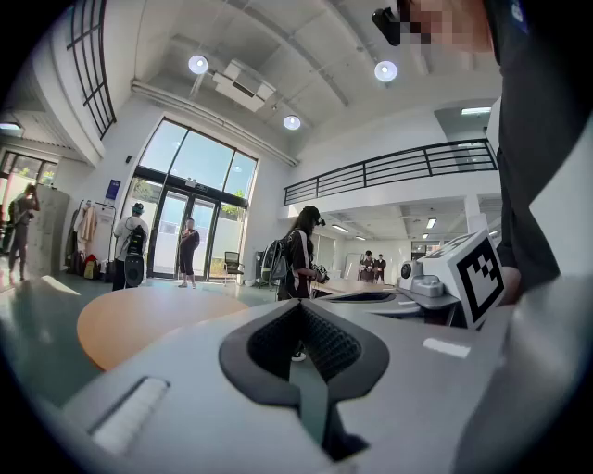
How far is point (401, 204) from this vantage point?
8.264 feet

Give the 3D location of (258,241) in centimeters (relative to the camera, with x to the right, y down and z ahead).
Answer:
(-129.9, 26.5, 452.8)

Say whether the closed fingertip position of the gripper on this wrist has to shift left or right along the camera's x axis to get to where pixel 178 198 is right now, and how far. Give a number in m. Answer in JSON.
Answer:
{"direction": "left", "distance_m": 3.305}

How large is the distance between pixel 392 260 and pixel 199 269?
7.621m

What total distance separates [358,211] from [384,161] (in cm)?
145.5

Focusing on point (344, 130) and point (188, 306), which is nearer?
point (188, 306)

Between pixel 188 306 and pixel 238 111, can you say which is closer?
pixel 188 306

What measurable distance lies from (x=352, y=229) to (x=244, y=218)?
13.151 ft

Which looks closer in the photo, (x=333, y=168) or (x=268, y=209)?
(x=333, y=168)

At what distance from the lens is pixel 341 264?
6694mm

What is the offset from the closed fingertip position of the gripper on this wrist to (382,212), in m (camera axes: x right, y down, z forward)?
(2.222, -0.605, 3.238)

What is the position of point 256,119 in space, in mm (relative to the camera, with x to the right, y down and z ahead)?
(-1535, -4172, 4168)

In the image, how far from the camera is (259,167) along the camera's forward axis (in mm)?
4615

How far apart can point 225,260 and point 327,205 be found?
339.3 centimetres

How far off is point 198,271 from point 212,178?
2.836 m

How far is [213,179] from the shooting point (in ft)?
12.338

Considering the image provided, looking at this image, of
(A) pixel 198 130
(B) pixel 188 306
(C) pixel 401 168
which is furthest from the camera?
(A) pixel 198 130

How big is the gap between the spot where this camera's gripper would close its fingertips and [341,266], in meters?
7.099

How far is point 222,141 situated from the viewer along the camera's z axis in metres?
3.828

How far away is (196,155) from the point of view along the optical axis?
131.02 inches

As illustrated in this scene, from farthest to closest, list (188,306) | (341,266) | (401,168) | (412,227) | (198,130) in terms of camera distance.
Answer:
(341,266), (412,227), (198,130), (401,168), (188,306)

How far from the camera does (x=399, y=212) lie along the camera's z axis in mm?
3107

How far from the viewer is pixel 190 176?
10.664ft

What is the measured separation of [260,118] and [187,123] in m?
2.540

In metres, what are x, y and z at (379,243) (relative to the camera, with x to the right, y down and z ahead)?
(3.911, 0.518, 6.136)

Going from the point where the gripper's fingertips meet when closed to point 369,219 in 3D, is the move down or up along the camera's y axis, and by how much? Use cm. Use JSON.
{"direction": "up", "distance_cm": 47.2}

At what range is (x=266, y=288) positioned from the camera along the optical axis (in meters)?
4.038
